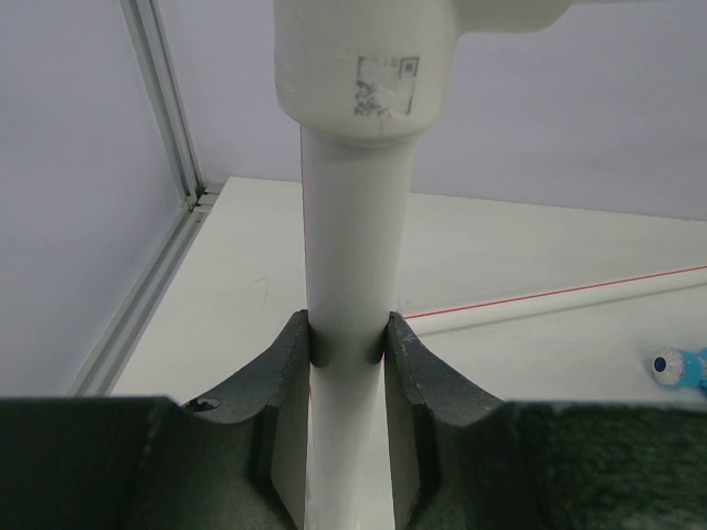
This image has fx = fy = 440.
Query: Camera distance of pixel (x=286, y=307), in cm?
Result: 49.0 centimeters, roughly.
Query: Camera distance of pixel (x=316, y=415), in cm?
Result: 15.6 centimeters, roughly.
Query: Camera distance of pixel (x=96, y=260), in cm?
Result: 49.0 centimeters, roughly.
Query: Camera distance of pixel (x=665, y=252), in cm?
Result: 57.7 centimeters, roughly.
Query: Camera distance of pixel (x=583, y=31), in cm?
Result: 47.6 centimeters, roughly.
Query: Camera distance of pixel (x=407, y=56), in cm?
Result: 6.5 centimeters, roughly.
